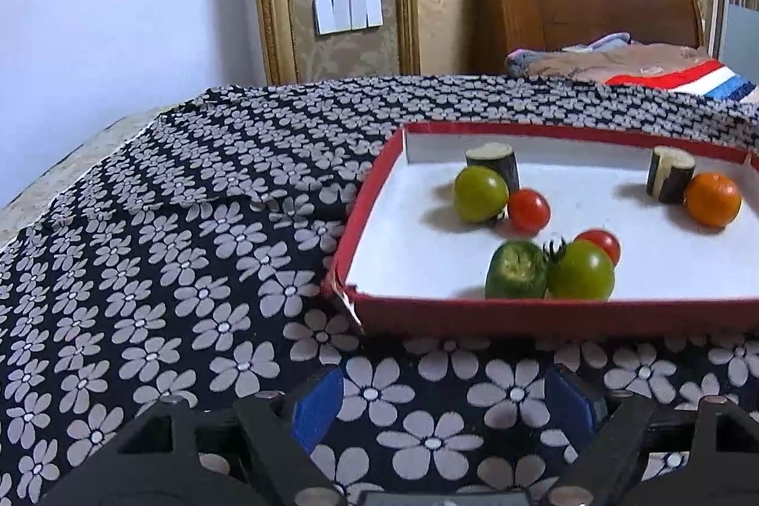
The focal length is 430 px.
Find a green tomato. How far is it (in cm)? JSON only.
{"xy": [479, 192], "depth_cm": 26.0}
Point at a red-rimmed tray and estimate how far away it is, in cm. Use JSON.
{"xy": [408, 268], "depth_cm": 24.0}
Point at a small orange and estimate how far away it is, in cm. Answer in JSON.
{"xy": [713, 197], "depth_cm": 25.6}
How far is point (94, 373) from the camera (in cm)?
16.9
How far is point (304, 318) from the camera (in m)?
0.211
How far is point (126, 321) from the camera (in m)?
0.207
